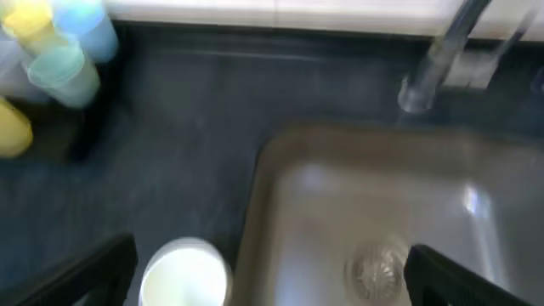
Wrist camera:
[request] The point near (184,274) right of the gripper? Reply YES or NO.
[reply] NO
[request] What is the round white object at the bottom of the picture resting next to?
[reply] It is next to the sink, on the dark countertop.
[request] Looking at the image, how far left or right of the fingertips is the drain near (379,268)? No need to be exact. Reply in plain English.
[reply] The TCP must translate sideways to align with the drain near (379,268), by 5 inches to the right.
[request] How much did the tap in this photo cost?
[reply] The photo can't show what the tap cost.
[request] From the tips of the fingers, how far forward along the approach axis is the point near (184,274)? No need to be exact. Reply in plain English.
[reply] The fingertips would come level with the point near (184,274) after a forward move of 4 inches.
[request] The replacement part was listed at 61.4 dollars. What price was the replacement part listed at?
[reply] It was listed at 61.4 dollars.
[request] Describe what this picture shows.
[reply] A blurry view from above shows a dark countertop with a sink and metal faucet, a round white object near the bottom, colorful cups at the upper left, and dark gripper fingers at the lower edge.
